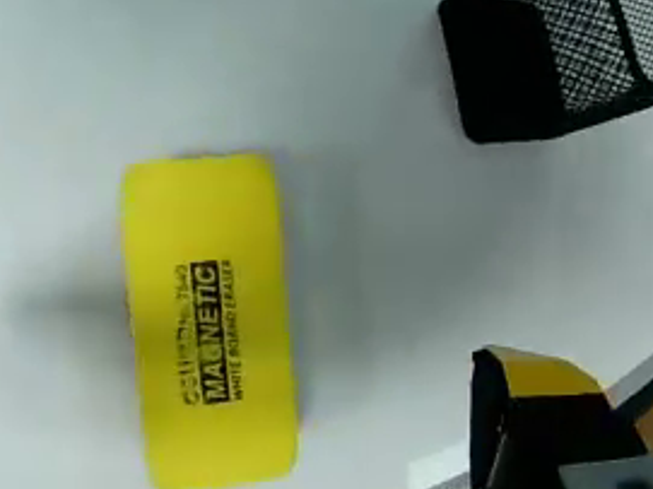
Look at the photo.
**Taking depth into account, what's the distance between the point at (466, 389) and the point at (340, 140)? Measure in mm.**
About 126 millimeters.

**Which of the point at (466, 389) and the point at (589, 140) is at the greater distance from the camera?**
The point at (589, 140).

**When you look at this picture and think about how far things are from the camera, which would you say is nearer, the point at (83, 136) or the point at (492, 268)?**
The point at (83, 136).

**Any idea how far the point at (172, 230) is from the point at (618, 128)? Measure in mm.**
About 272 millimeters.

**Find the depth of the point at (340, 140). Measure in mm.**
About 198 millimeters.

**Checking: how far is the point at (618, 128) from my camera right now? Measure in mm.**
About 277 millimeters.

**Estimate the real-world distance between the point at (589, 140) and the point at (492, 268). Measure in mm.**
About 105 millimeters.

